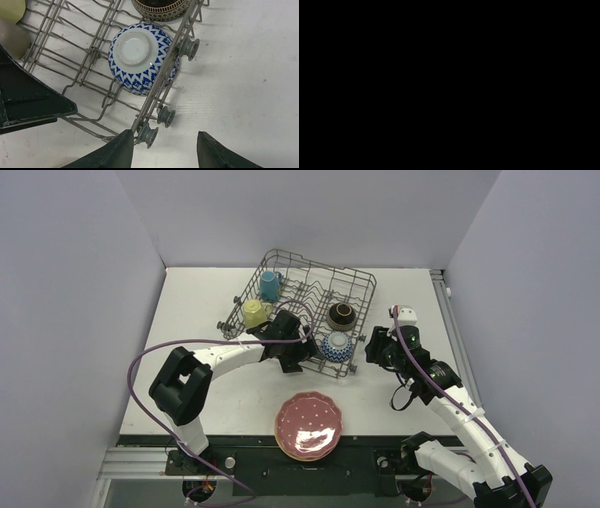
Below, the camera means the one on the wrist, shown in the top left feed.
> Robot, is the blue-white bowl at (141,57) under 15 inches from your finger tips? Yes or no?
yes
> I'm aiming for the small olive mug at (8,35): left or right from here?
It's left for the small olive mug at (8,35).
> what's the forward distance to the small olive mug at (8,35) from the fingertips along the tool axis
Something like 10.1 inches.
